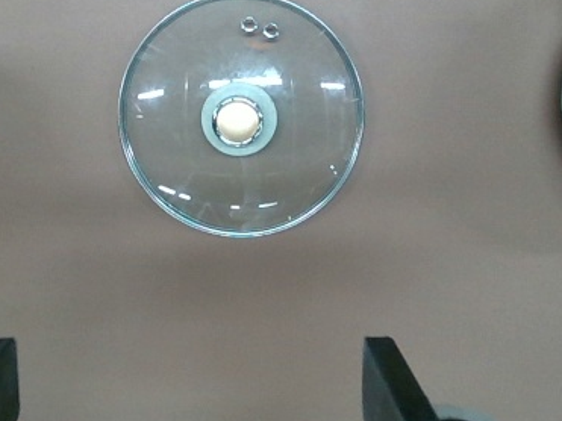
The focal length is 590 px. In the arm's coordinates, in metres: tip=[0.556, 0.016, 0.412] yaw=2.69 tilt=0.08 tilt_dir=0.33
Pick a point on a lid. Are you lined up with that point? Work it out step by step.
Lid: pixel (243, 93)
Going straight down, the gripper lands at: (241, 140)
Error right in the picture ≈ 0.002 m
Error up in the picture ≈ 0.040 m
Picture right, in the arm's axes = (cos(yaw), sin(yaw)) = (cos(2.69), sin(2.69)) = (-0.900, 0.436)
Picture up, in the arm's axes = (-sin(yaw), cos(yaw)) = (-0.436, -0.900)
Move = error right × picture right + error up × picture up = 0.002 × (-0.900, 0.436) + 0.040 × (-0.436, -0.900) = (-0.019, -0.035) m
Goal = tip + move = (0.556, 0.016) + (-0.019, -0.035) = (0.537, -0.019) m
Length of the move = √((-0.019)² + (-0.035)²) = 0.040 m
Lined up (within 0.02 m)? 0.040 ≥ 0.02, so no
